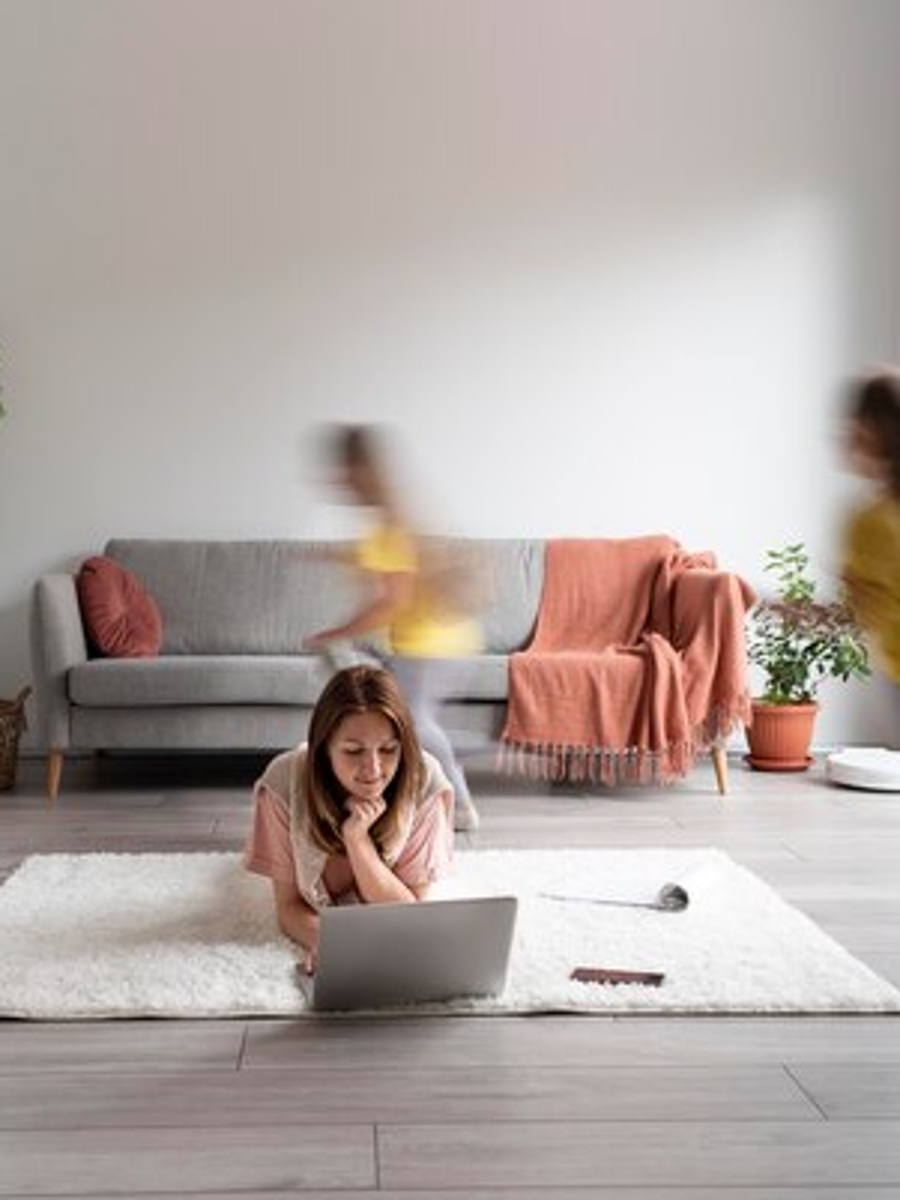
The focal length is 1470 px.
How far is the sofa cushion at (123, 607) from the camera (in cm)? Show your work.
Endpoints: (105, 555), (105, 658)
True span ≈ 33.2 cm
Span in the image = 658 - 555 = 103 px
Distance from the camera = focal length × true span / span in the image = 1470 × 33.2 / 103 = 473.8 cm
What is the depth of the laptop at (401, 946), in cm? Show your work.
Endpoints: (314, 961), (512, 948)
True span ≈ 29.6 cm
Span in the image = √((512 - 314)² + (961 - 948)²) = 198 px
Distance from the camera = focal length × true span / span in the image = 1470 × 29.6 / 198 = 219.8 cm
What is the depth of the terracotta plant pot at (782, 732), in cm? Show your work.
Endpoints: (745, 733), (814, 733)
True span ≈ 23.2 cm
Span in the image = 814 - 745 = 69 px
Distance from the camera = focal length × true span / span in the image = 1470 × 23.2 / 69 = 494.3 cm
